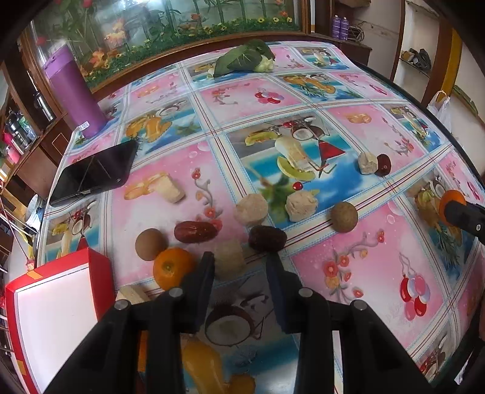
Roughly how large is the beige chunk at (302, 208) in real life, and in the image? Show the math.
True size ≈ 2.2 cm
Edge pixels: (296, 191), (306, 218)
Size in pixels = √((306 - 296)² + (218 - 191)²) = 29 px
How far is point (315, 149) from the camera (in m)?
0.176
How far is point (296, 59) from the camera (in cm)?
33.5
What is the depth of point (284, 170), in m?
0.166
